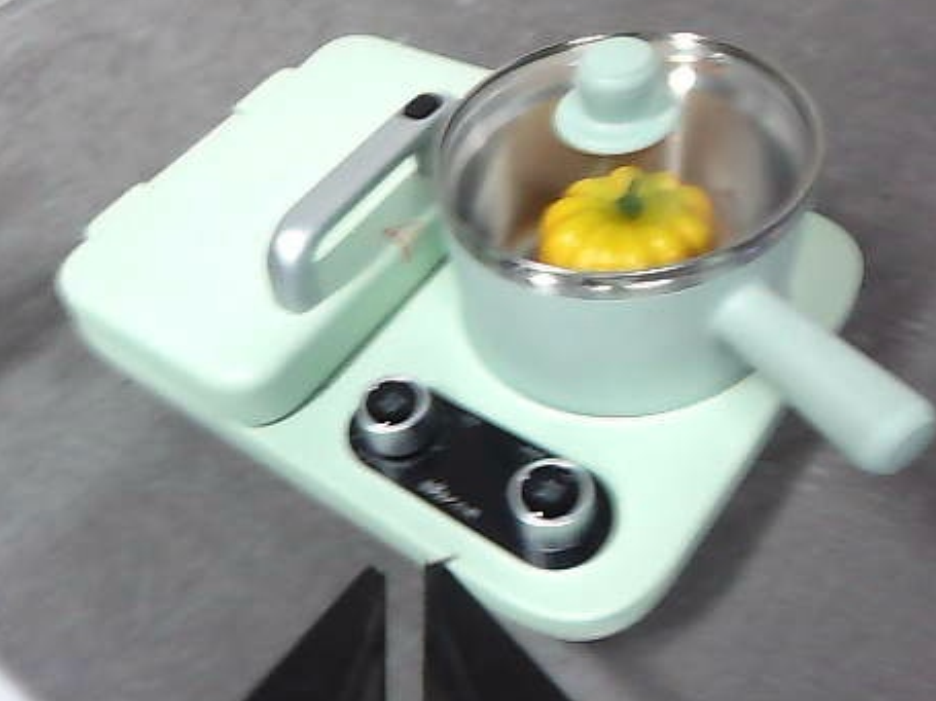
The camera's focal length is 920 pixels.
Operator: farther from camera: the small steamer or the gray desk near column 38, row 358?
Robot: The gray desk
Operator: how long is the thing, the lid
Robot: 6 inches
Operator: What distance separates the pumpkin from the camera?
Robot: 16 inches
